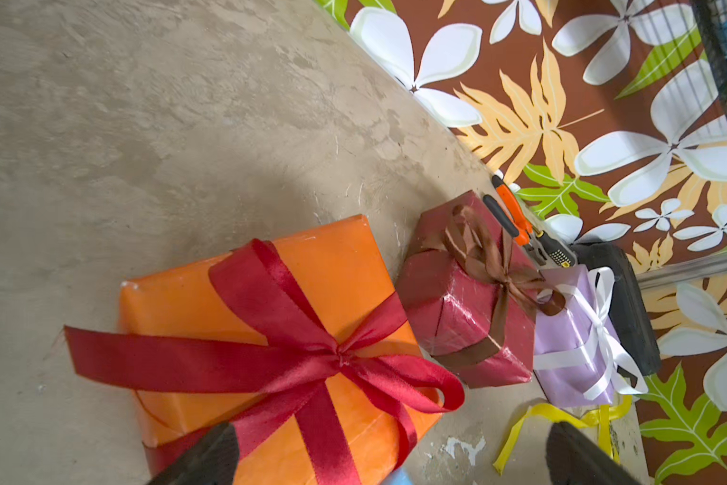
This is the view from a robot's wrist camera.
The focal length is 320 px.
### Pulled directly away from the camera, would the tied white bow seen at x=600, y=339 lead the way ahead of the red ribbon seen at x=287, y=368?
yes

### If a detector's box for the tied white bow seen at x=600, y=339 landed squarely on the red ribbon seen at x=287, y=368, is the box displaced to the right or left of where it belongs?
left

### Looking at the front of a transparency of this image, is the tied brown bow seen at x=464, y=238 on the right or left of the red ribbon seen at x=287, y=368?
right

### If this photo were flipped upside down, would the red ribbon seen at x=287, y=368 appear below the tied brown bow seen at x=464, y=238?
no

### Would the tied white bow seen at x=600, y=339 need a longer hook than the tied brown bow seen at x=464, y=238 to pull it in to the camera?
yes

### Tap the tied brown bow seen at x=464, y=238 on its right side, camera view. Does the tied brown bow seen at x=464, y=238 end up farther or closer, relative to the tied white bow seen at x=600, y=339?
farther

